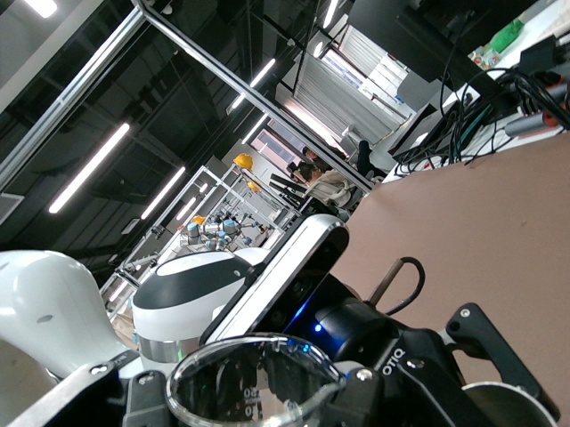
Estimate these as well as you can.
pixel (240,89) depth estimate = 1329 mm.
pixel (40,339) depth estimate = 370 mm.
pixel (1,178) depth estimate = 1279 mm.
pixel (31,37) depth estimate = 2144 mm.
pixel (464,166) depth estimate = 747 mm.
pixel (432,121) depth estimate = 1093 mm.
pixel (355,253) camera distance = 996 mm.
